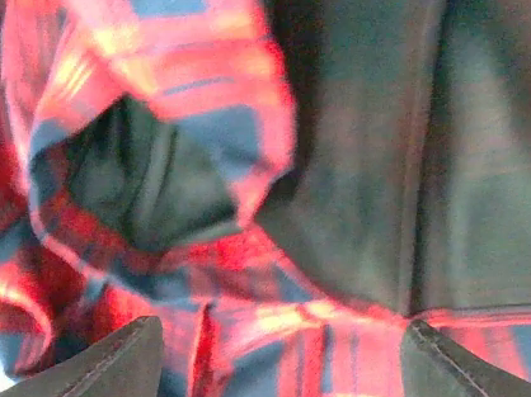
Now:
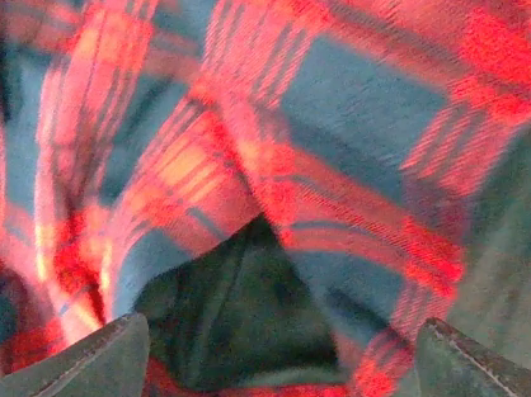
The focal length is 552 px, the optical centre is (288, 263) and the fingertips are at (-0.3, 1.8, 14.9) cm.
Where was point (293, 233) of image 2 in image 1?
[160, 102]
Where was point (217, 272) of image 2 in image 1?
[153, 155]
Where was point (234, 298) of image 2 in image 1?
[172, 176]
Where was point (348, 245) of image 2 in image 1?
[211, 102]
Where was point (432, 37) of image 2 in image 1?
out of view
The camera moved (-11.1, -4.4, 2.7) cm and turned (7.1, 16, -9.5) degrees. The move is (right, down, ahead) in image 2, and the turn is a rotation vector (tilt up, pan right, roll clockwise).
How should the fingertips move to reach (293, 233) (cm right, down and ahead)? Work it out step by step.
Same point in image 1: (160, 102)
Lens distortion: small
With the camera's turn undone = (160, 102) rotated by (-7.1, -16, 9.5) degrees = (16, 128)
Disparity in x = 16 - 293 = -277 px
Pixels from centre = 16 - 288 = -272 px
Depth = (focal length * move right - pixels from centre * move ahead) / disparity = (552 * (-11.1) - (-272) * 2.7) / (-277) = (-6127.2 - (-734.4)) / (-277) = -5392.8 / (-277) = 19.5 cm
Right of the camera = (x - centre x) * depth / focal length = (293 - 288) * 19.5 / 552 = 0.2 cm
Down from the camera = (y - centre y) * depth / focal length = (233 - 263) * 19.5 / 552 = -1.1 cm
From the fingertips = (right, down, depth) - fingertips = (0.2, -1.1, 19.5) - (-0.3, 1.8, 14.9) = (0.5, -2.9, 4.6) cm
Is that point where the fingertips would close? no
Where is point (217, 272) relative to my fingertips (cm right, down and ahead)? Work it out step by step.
Same point in image 1: (153, 155)
Lens distortion: small
With the camera's turn undone = (153, 155) rotated by (-7.1, -16, 9.5) degrees = (-5, 181)
Disparity in x = -5 - 217 = -222 px
Pixels from centre = -5 - 288 = -293 px
Depth = (focal length * move right - pixels from centre * move ahead) / disparity = (552 * (-11.1) - (-293) * 2.7) / (-222) = (-6127.2 - (-791.1)) / (-222) = -5336.1 / (-222) = 24.0 cm
Right of the camera = (x - centre x) * depth / focal length = (217 - 288) * 24.0 / 552 = -3.1 cm
Down from the camera = (y - centre y) * depth / focal length = (272 - 263) * 24.0 / 552 = 0.4 cm
From the fingertips = (right, down, depth) - fingertips = (-3.1, 0.4, 24.0) - (-0.3, 1.8, 14.9) = (-2.8, -1.4, 9.1) cm
Is that point where the fingertips would close? no
